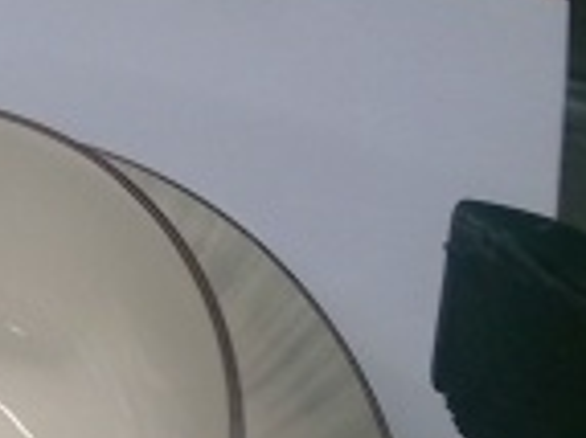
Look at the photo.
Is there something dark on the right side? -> Yes, a dark object, likely part of the gripper, is on the right.
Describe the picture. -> Pale, round, dark-rimmed dishes overlap at the lower left on a plain light surface, with a dark gripper-like part at the right.
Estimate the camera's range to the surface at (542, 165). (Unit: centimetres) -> 26.7 centimetres
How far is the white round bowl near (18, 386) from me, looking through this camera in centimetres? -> 17.8 centimetres
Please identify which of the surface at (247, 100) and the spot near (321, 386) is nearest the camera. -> The spot near (321, 386)
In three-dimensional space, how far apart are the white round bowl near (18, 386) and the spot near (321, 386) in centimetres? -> 6.1 centimetres
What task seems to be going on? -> The gripper may be about to handle the dishes, but the exact task isn't clear.
